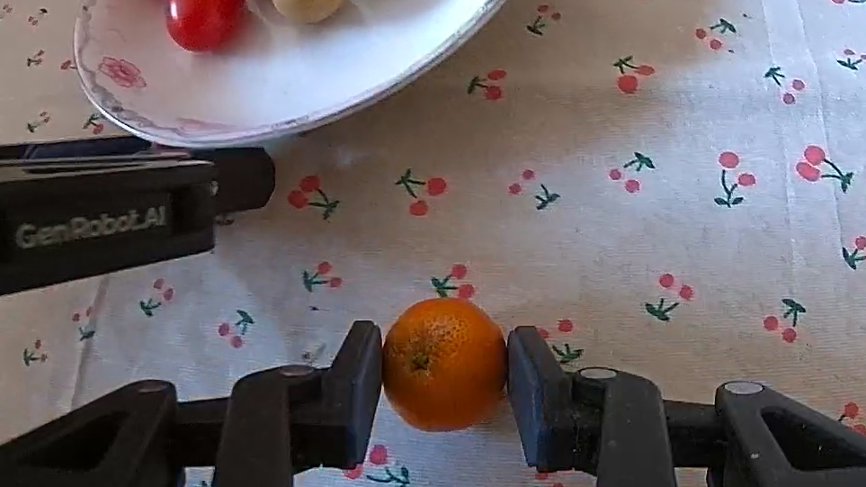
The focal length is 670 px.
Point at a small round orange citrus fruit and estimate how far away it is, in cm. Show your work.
Location: (446, 361)
Endpoints: (444, 298), (444, 430)
Span in the image = 430 − 298 = 132 px
True span ≈ 2.8 cm
Distance from the camera = focal length × true span / span in the image = 670 × 2.8 / 132 = 14.2 cm
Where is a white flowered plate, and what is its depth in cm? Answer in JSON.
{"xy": [281, 76], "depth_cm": 23.1}
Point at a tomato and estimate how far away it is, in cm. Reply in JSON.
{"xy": [201, 4], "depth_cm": 22.8}
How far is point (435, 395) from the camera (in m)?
0.132
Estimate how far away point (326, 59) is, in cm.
23.1
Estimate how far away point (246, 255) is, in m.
0.208
